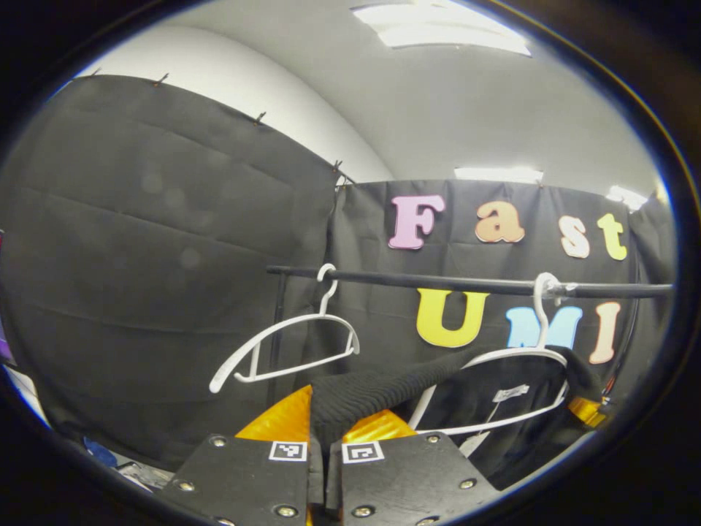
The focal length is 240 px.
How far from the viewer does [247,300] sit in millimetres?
863

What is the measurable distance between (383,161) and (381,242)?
190.1 cm

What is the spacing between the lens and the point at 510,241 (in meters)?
0.86

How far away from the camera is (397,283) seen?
0.993ft

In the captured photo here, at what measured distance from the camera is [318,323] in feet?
3.48

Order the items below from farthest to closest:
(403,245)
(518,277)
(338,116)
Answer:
(338,116)
(403,245)
(518,277)

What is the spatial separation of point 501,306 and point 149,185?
1.43m

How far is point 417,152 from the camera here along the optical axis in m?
2.34

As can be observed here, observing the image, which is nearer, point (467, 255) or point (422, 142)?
point (467, 255)

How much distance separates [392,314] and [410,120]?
2.13 metres

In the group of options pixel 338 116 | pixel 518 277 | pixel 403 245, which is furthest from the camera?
pixel 338 116

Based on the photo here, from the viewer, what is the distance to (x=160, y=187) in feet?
1.89

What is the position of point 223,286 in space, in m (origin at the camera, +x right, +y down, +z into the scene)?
(-0.480, 0.099, 0.784)

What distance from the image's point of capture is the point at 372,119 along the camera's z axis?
6.426 ft

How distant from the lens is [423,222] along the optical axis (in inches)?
42.25

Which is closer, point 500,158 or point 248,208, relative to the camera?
point 248,208

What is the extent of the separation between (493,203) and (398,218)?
49.6 cm

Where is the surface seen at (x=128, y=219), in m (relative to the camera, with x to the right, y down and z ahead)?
(-0.714, -0.170, 0.485)

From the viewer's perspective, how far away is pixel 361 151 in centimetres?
208.5

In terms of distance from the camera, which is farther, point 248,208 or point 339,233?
point 339,233

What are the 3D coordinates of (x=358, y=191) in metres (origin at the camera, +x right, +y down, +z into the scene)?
(0.051, -0.461, 1.262)

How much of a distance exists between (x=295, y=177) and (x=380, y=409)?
118.6 cm

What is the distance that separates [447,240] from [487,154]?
6.267ft
